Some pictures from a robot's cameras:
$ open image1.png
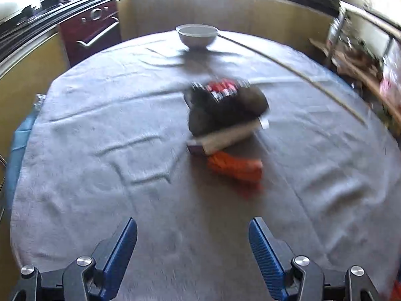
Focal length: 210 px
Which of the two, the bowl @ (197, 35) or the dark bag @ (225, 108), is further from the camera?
the bowl
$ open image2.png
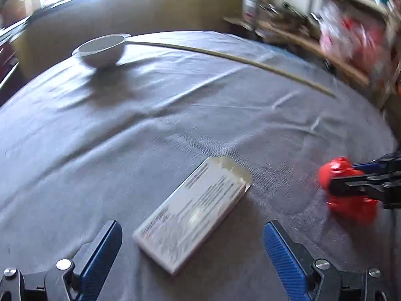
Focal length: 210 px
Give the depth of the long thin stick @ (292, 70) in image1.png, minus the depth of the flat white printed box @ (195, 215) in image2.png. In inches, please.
11.7 inches
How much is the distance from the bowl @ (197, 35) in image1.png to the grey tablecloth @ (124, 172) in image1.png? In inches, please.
about 15.8 inches
